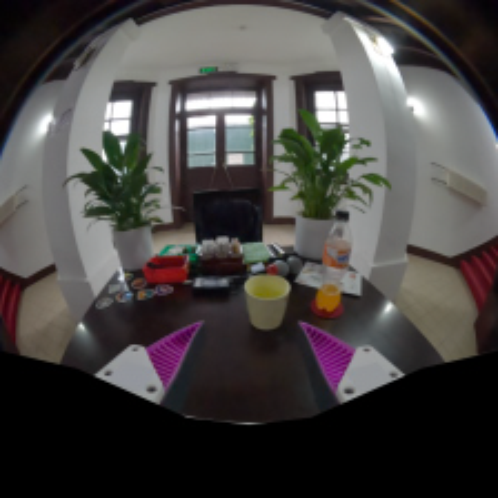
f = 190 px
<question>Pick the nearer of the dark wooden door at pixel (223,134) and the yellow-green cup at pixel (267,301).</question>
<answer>the yellow-green cup</answer>
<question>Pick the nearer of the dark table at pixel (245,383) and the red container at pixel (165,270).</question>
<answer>the dark table</answer>
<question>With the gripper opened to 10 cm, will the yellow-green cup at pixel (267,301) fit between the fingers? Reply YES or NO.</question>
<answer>YES</answer>
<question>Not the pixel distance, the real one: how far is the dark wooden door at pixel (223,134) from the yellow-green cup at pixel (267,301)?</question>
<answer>361.0 cm</answer>
